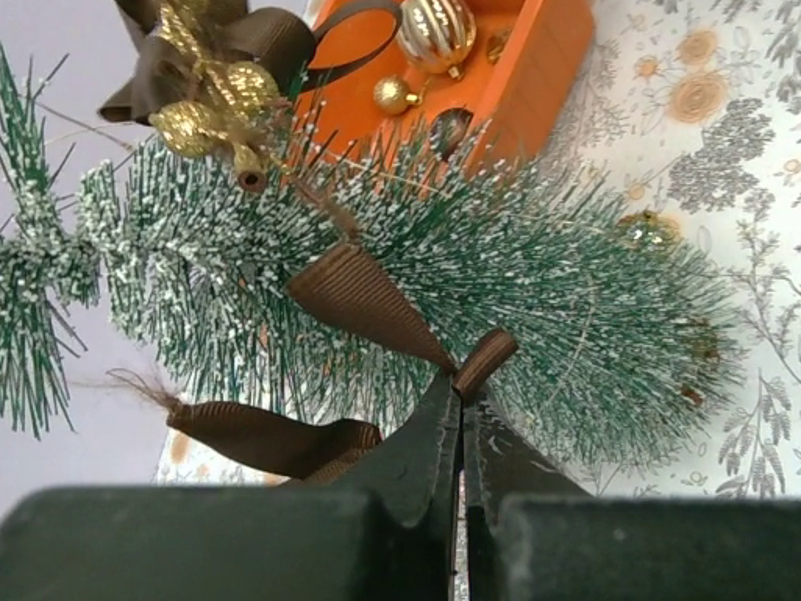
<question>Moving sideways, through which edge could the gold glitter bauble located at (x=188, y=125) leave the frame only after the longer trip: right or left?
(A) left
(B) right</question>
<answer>(B) right</answer>
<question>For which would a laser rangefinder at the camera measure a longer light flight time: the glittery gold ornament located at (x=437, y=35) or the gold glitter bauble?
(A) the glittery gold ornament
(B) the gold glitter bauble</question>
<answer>(A) the glittery gold ornament</answer>
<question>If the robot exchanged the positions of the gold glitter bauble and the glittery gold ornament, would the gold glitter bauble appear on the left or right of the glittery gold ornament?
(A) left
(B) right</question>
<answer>(B) right</answer>
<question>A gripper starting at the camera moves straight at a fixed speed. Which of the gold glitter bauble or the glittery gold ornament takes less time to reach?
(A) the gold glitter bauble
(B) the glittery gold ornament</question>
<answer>(A) the gold glitter bauble</answer>
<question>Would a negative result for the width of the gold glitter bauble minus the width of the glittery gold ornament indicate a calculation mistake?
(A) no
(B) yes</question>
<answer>(A) no</answer>
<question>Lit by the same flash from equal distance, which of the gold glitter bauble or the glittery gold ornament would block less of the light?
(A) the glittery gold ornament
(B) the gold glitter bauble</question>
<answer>(B) the gold glitter bauble</answer>
